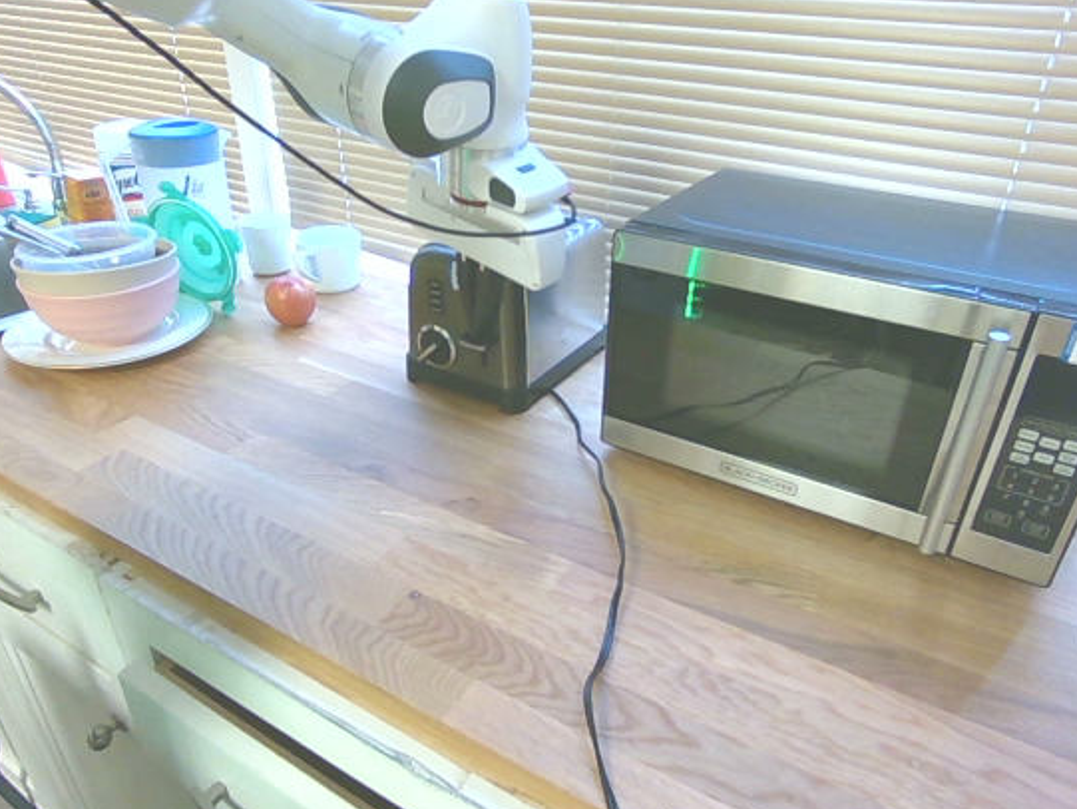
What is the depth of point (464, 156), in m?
0.713
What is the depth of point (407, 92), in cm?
60.7
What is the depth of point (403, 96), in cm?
60.8
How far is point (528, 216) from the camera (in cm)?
71.7
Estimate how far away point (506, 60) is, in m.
0.666
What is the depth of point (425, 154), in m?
0.648
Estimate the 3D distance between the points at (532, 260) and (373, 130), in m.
0.184
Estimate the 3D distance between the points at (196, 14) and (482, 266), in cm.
37.1
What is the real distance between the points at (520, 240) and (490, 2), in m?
0.201
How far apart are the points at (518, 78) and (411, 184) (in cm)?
18.8
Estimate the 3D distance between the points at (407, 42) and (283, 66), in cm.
11.7
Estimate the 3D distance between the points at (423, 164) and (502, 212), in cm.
12.9
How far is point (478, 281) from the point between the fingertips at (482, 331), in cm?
7.0
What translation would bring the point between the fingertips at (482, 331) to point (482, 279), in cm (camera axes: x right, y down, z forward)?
0.3, -4.8, -5.7
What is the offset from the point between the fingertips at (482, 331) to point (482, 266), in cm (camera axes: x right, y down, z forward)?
0.4, -6.1, -6.7
